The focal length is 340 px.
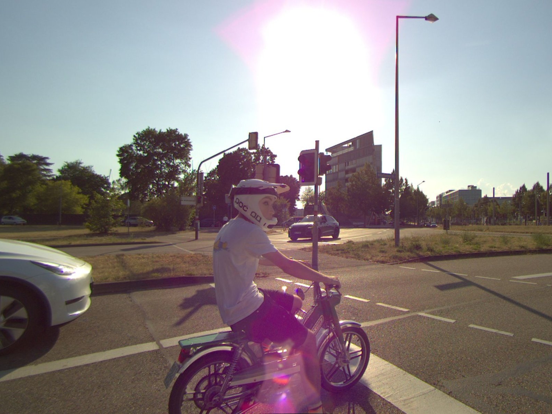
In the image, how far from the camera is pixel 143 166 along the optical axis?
7219 cm

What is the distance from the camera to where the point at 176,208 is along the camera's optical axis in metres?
32.8

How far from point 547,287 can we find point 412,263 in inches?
138

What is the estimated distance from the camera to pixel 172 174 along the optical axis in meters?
74.4

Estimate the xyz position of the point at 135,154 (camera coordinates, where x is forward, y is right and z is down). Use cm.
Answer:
(7135, -2847, -1021)

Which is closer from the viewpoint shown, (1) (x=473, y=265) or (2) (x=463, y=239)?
(1) (x=473, y=265)

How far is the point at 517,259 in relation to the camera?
403 inches

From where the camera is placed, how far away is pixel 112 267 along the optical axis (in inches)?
323

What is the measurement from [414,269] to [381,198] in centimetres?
6288

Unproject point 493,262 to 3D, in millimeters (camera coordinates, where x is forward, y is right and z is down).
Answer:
(9623, 6424, 1584)

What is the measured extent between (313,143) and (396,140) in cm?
579

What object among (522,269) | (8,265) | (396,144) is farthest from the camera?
(396,144)

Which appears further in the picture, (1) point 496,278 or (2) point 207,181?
(2) point 207,181

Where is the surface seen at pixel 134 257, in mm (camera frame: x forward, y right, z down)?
(9747, -3934, 1353)

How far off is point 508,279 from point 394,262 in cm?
300

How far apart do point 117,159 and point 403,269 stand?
7204cm

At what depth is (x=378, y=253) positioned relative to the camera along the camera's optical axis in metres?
10.8

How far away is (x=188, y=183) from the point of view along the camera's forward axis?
1420 inches

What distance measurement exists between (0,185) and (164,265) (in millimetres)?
79769

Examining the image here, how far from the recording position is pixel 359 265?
8.98 metres

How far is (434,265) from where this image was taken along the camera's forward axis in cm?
910

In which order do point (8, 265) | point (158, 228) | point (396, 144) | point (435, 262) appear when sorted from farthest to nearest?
1. point (158, 228)
2. point (396, 144)
3. point (435, 262)
4. point (8, 265)

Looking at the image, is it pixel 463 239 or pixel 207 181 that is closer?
pixel 463 239
